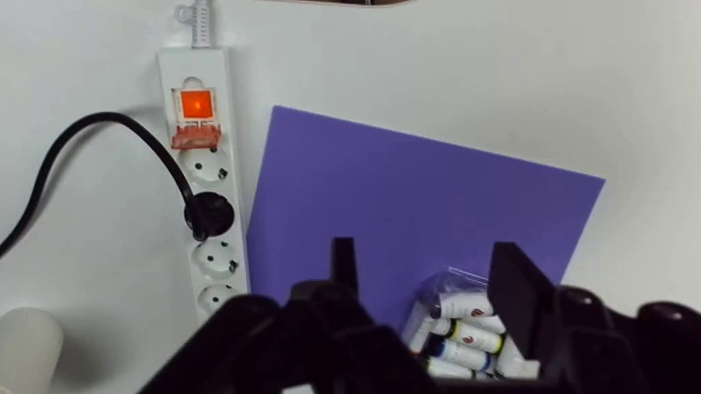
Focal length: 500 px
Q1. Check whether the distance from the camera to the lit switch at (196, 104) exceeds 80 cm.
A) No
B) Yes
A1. A

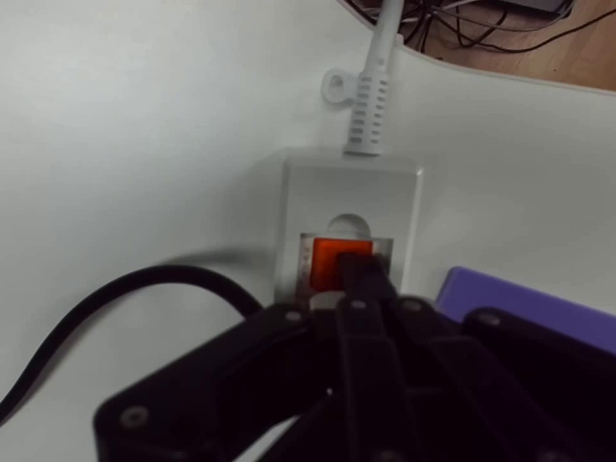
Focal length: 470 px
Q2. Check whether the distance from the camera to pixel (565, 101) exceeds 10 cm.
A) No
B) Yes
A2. B

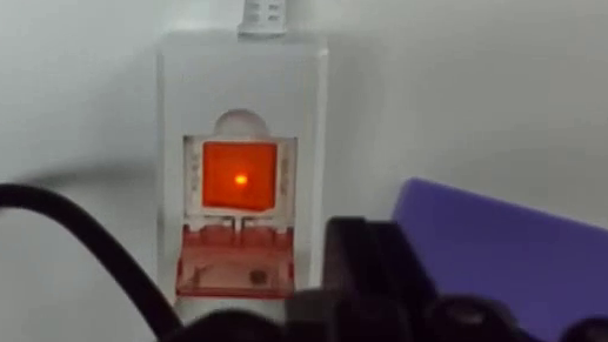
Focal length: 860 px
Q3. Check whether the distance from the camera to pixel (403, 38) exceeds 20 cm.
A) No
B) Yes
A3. B

